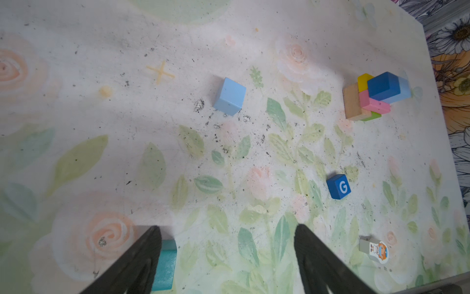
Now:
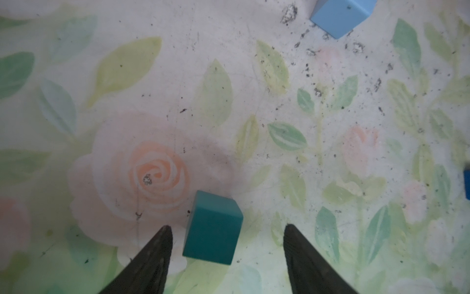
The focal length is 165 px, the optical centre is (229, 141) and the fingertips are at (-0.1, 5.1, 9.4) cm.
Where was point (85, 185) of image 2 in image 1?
[46, 261]
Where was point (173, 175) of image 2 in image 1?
[124, 233]
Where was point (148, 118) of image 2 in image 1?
[100, 194]
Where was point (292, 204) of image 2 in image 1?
[219, 231]
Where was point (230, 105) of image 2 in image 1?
[165, 171]
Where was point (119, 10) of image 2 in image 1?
[73, 121]
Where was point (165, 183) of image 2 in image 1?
[117, 241]
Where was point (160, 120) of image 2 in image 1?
[110, 193]
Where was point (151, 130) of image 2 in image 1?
[104, 202]
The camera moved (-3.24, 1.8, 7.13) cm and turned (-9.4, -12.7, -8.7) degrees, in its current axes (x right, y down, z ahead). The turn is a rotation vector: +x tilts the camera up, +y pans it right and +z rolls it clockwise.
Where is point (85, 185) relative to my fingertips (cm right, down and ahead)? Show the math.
Match in image 1: (46, 261)
Lens distortion: small
With the camera's turn undone = (46, 261) rotated by (9.4, 12.7, 8.7) degrees = (112, 188)
Shift in x = 112 - 85 = 27 px
Pixels from centre = 112 - 229 = -117 px
Depth = (focal length * move right - pixels from centre * move ahead) / shift = (165 * (-3.24) - (-117) * 7.13) / 27 = (-534.6 - (-834.21)) / 27 = 299.61 / 27 = 11.1 cm
Right of the camera ~ -9.6 cm
Down from the camera ~ 2.8 cm
From the fingertips = (right, down, depth) - fingertips = (-9.6, 2.8, 11.1) - (-0.1, 5.1, 9.4) = (-9.5, -2.3, 1.7) cm
Is that point where the fingertips would close? no
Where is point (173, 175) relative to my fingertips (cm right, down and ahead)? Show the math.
Match in image 1: (124, 233)
Lens distortion: small
With the camera's turn undone = (124, 233) rotated by (9.4, 12.7, 8.7) degrees = (166, 181)
Shift in x = 166 - 173 = -7 px, too small to triangulate
Depth by eye ~ 12.3 cm
Right of the camera ~ -4.1 cm
Down from the camera ~ 2.4 cm
From the fingertips = (right, down, depth) - fingertips = (-4.1, 2.4, 12.3) - (-0.1, 5.1, 9.4) = (-4.0, -2.7, 2.9) cm
Is that point where the fingertips would close? no
